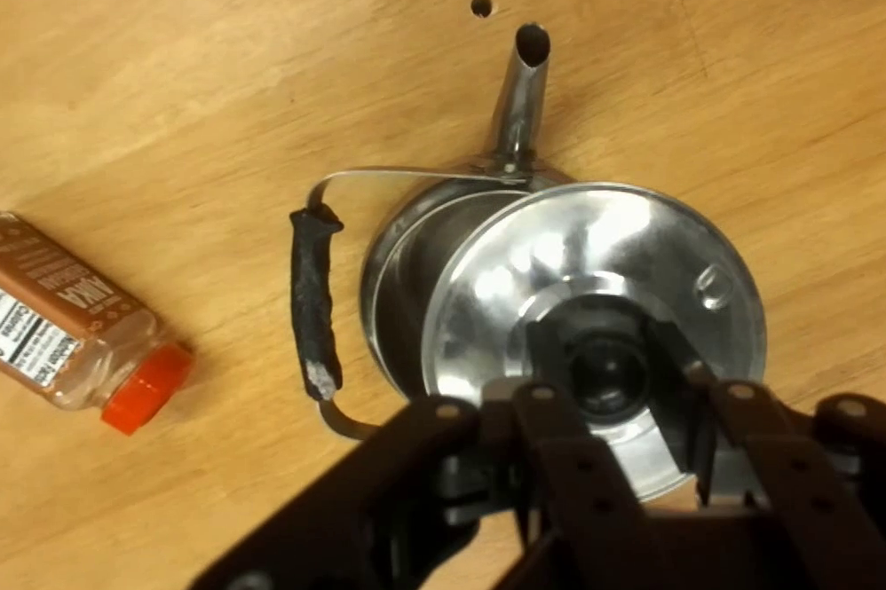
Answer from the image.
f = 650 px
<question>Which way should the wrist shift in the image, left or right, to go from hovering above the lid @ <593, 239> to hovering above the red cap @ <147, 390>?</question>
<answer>Left.</answer>
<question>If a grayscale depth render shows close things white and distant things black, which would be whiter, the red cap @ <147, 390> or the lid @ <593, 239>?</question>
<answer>The lid.</answer>
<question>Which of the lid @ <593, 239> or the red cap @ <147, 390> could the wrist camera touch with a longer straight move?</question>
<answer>The red cap.</answer>
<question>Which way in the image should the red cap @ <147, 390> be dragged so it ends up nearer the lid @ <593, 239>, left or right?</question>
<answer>Right.</answer>
